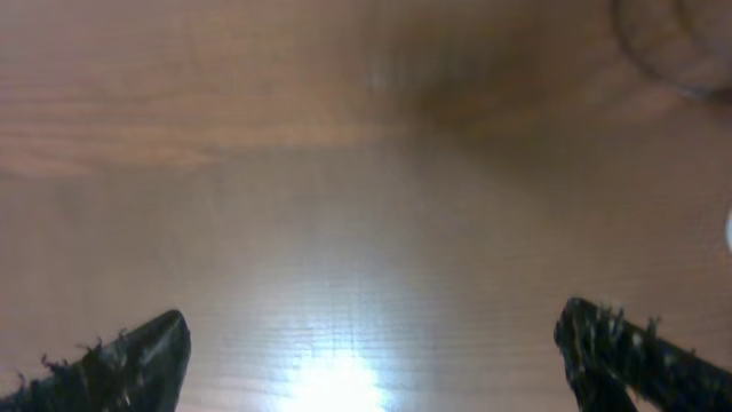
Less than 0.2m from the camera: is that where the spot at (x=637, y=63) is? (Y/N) N.
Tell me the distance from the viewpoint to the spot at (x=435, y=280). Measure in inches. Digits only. 9.7
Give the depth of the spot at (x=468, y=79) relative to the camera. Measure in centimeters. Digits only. 25.2
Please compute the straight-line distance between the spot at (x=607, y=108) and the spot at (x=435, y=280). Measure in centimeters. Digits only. 15.9
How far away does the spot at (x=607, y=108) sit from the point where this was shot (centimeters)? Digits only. 23.9
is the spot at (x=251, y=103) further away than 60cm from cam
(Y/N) N.
